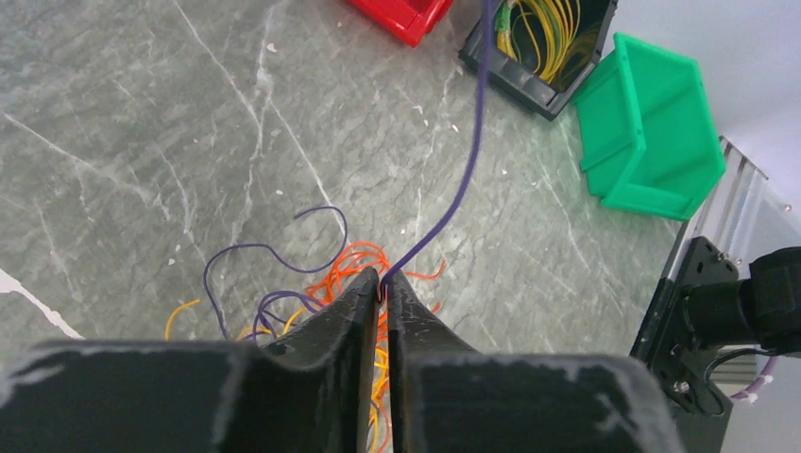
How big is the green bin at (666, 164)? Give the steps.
Actual span ~ 18.7 cm
Opposite edges: (640, 41), (657, 214)
Span in pixels = sqrt((657 - 640)**2 + (214 - 41)**2) = 174 px
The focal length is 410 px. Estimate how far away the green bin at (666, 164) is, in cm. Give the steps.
Distance from the camera = focal length * actual span / span in pixels = 410 * 18.7 / 174 = 44.1 cm
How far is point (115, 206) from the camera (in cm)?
28.6
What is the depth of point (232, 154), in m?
0.326
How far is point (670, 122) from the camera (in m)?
0.472
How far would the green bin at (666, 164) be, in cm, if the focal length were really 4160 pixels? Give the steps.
Distance from the camera = focal length * actual span / span in pixels = 4160 * 18.7 / 174 = 447.1 cm
